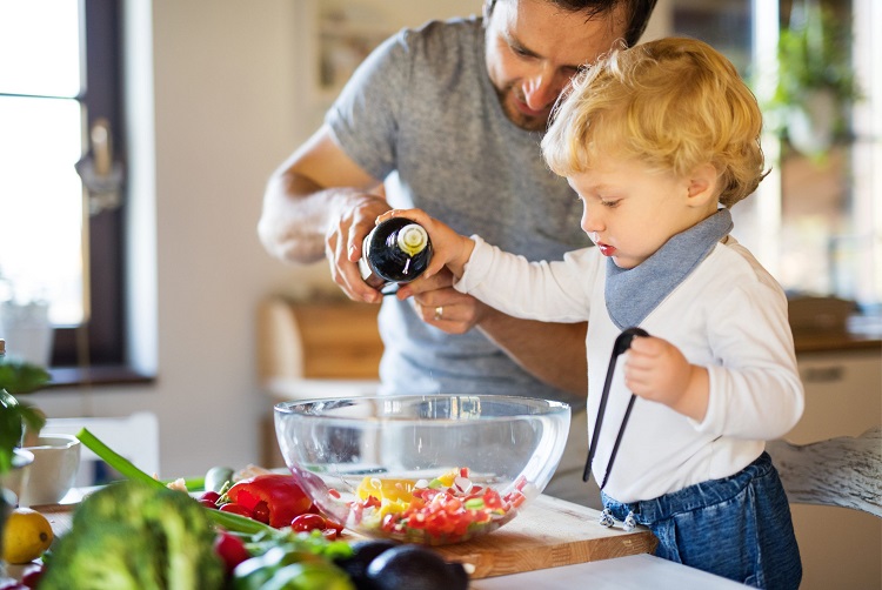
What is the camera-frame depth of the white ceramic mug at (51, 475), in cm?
123.1
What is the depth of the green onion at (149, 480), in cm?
102.4
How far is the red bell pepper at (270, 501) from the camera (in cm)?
108.5
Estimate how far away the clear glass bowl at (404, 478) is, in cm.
97.1
